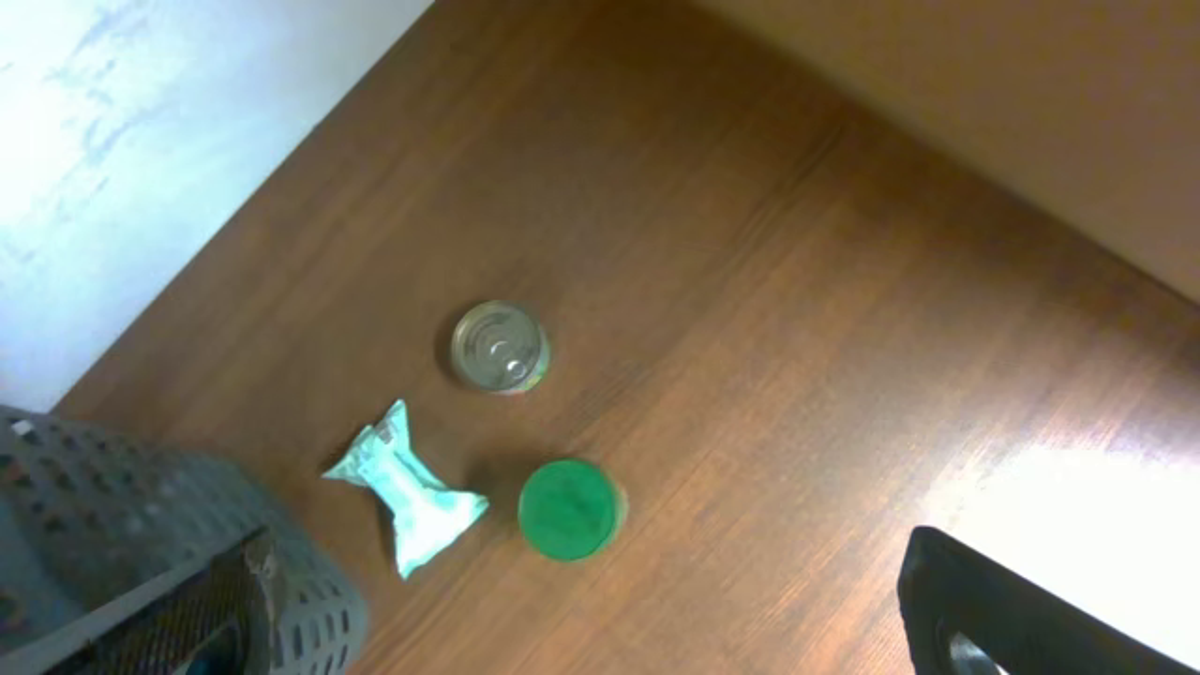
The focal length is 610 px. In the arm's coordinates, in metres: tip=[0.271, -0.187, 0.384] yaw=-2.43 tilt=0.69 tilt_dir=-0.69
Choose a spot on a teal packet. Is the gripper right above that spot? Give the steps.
Teal packet: at (435, 512)
Spot straight below the gripper: (667, 506)
Error right in the image ≈ -0.175 m
Error up in the image ≈ -0.005 m
Image right, in the arm's axes = (cos(yaw), sin(yaw)) = (cos(-2.43), sin(-2.43)) = (-0.757, -0.653)
Image up, in the arm's axes = (-sin(yaw), cos(yaw)) = (0.653, -0.757)
Move = error right × image right + error up × image up = -0.175 × (-0.757, -0.653) + (-0.005) × (0.653, -0.757) = (0.129, 0.118) m
Goal = tip + move = (0.271, -0.187) + (0.129, 0.118) = (0.400, -0.069) m
Distance to move = √(0.129² + 0.118²) = 0.175 m
Lined up (within 0.02 m)? 0.175 ≥ 0.02, so no
